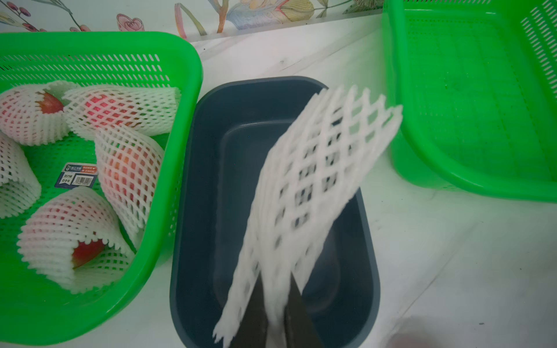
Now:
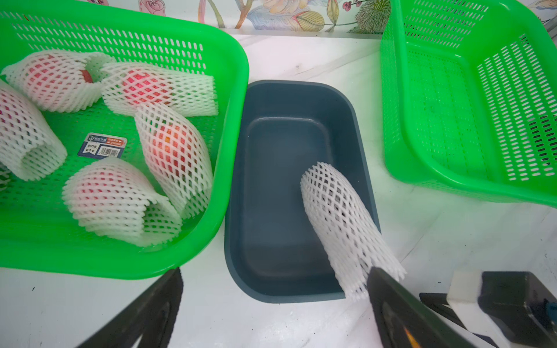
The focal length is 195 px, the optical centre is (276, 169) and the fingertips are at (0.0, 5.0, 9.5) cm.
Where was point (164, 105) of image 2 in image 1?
[124, 127]
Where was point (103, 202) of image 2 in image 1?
[39, 243]
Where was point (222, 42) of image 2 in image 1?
[175, 48]
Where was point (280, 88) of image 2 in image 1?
[250, 89]
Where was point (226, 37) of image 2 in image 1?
[179, 41]
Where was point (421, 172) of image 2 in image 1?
[434, 173]
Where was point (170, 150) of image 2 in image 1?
[121, 176]
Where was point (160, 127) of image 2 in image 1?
[112, 152]
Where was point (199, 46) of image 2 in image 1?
[155, 57]
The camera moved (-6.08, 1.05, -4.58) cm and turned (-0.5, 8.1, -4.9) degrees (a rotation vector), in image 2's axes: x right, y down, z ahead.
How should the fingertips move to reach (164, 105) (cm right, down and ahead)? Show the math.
Same point in image 1: (124, 127)
Lens distortion: small
Without the rotation = (124, 127) rotated by (0.5, -8.1, 4.9) degrees = (78, 104)
Shift in x = 78 - 164 = -86 px
Pixels from centre = 78 - 276 = -198 px
Depth = (focal length × move right - pixels from centre × move ahead) / shift = (195 × (-6.08) - (-198) × (-4.58)) / (-86) = (-1185.6 - 906.84) / (-86) = -2092.44 / (-86) = 24.3 cm
Right of the camera ≈ -13.9 cm
Down from the camera ≈ -7.4 cm
From the fingertips = (right, down, depth) - fingertips = (-13.9, -7.4, 24.3) - (0.0, 5.0, 9.5) = (-13.9, -12.4, 14.8) cm
Would closing now pinch that exact spot? no
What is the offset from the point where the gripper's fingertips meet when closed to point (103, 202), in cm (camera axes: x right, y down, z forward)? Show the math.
Same point in image 1: (39, 243)
Lens distortion: small
Without the rotation = (39, 243) rotated by (0.5, -8.1, 4.9) degrees = (-50, 231)
Shift in x = -50 - 103 = -153 px
Pixels from centre = -50 - 276 = -326 px
Depth = (focal length × move right - pixels from centre × move ahead) / shift = (195 × (-6.08) - (-326) × (-4.58)) / (-153) = (-1185.6 - 1493.08) / (-153) = -2678.68 / (-153) = 17.5 cm
Right of the camera ≈ -15.6 cm
Down from the camera ≈ 2.8 cm
From the fingertips = (right, down, depth) - fingertips = (-15.6, 2.8, 17.5) - (0.0, 5.0, 9.5) = (-15.6, -2.2, 8.0) cm
Would closing now pinch that exact spot? no
